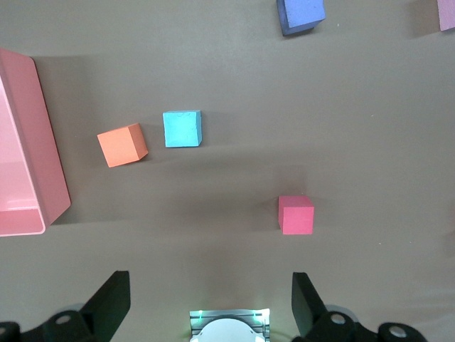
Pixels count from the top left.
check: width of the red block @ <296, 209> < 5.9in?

yes

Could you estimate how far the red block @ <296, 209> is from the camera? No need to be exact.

approximately 21in

